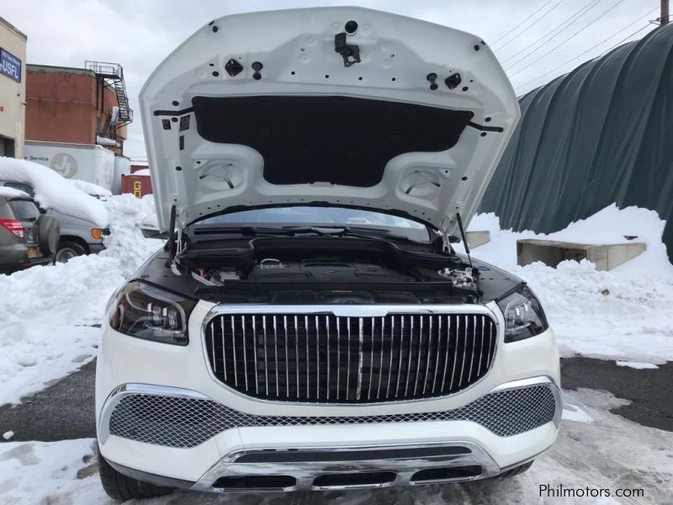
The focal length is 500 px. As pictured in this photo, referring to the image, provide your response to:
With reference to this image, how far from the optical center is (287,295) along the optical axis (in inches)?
82.4

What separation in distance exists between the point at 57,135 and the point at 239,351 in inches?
1583

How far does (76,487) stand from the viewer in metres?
2.53

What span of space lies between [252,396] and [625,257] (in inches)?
381

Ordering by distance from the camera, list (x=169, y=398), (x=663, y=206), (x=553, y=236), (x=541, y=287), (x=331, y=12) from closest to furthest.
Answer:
(x=169, y=398), (x=331, y=12), (x=541, y=287), (x=663, y=206), (x=553, y=236)

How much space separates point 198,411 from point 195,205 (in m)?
1.73

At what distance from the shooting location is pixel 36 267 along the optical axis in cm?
634

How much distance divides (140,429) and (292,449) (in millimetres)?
618

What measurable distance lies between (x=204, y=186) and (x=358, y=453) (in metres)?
2.06

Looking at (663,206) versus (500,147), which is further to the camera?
(663,206)

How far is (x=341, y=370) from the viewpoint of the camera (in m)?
2.03

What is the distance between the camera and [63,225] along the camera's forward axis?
371 inches

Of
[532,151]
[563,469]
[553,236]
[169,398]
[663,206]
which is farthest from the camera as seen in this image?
[532,151]

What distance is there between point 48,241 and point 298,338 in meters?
7.16

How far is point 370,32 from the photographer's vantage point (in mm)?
2477

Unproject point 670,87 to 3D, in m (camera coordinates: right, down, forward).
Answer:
(6.89, -3.40, 10.30)

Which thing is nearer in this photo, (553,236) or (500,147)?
(500,147)

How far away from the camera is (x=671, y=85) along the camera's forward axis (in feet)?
33.7

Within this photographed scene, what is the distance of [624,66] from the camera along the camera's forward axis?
11.7 m

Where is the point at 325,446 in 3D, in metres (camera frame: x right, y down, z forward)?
(-0.04, 0.75, 1.92)

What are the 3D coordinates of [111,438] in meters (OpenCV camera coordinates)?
(-0.91, 0.75, 2.01)

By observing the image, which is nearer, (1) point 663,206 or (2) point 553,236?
(1) point 663,206

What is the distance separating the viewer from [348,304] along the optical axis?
207cm
